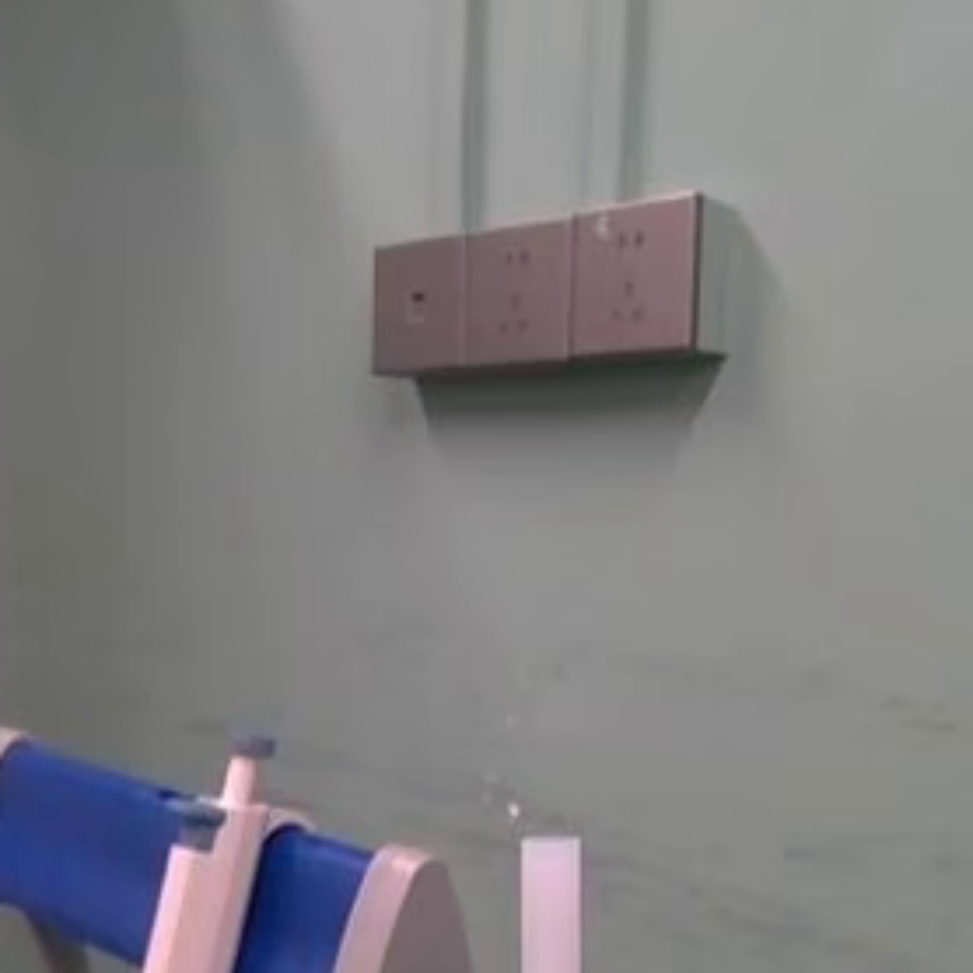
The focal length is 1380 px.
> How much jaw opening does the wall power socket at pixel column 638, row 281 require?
~8.7 cm
